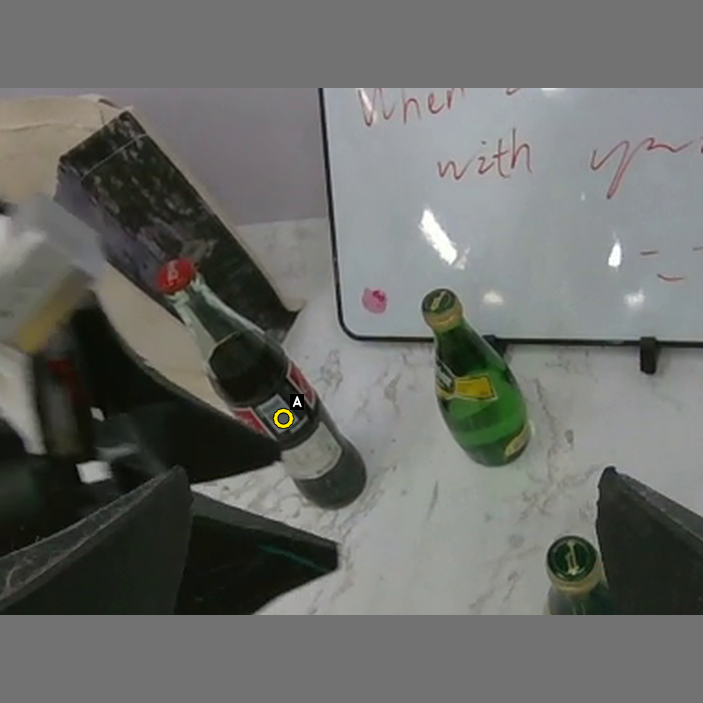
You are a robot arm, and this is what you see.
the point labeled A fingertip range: 412 millimetres
